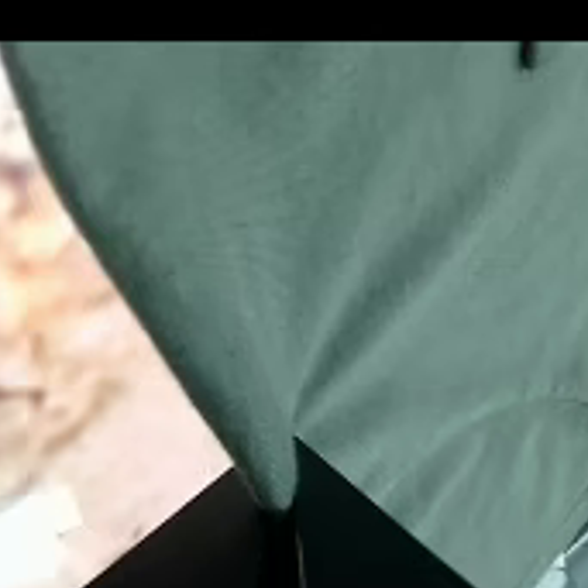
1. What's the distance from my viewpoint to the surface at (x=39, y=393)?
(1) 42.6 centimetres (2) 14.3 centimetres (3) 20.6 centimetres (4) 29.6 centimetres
(3) 20.6 centimetres
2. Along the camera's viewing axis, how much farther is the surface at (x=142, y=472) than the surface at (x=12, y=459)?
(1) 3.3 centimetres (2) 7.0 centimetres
(1) 3.3 centimetres
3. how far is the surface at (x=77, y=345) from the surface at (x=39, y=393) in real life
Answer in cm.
1.5 centimetres
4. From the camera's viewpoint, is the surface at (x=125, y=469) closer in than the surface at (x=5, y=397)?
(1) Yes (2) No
(2) No
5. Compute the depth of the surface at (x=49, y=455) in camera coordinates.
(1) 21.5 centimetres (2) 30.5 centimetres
(1) 21.5 centimetres
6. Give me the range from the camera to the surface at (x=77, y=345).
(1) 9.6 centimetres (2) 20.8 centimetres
(2) 20.8 centimetres
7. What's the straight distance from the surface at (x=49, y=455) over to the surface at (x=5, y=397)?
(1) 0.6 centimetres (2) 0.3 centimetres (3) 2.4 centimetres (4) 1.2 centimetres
(3) 2.4 centimetres
